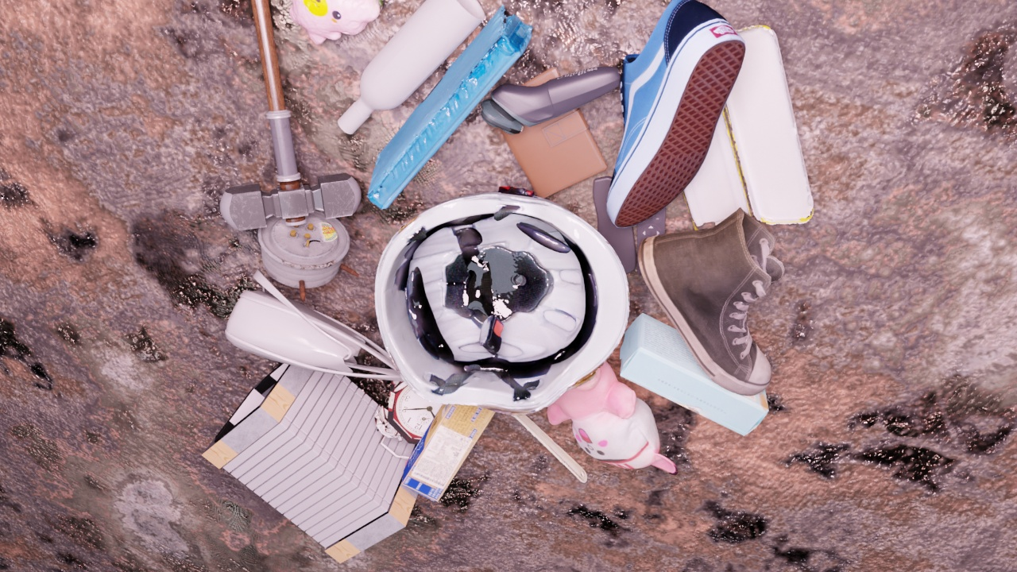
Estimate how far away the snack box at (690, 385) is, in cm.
86.7
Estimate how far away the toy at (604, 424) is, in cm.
90.4
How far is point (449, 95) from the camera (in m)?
0.724
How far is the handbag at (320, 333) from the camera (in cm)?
90.6
